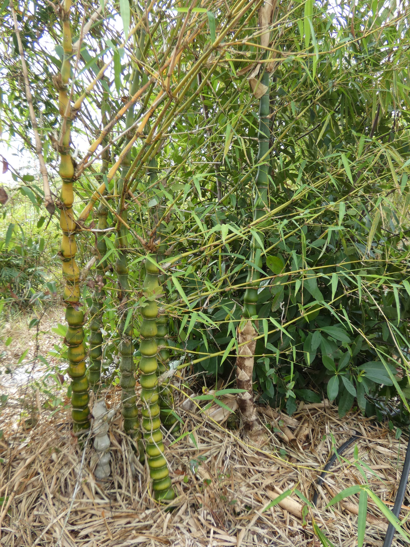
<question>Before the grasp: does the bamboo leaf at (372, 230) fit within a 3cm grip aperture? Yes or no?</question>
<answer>Yes</answer>
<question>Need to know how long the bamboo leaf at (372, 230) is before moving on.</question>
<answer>13cm, roughly.</answer>
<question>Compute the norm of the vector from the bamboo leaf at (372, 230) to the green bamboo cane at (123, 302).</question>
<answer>Straight line: 76cm.</answer>
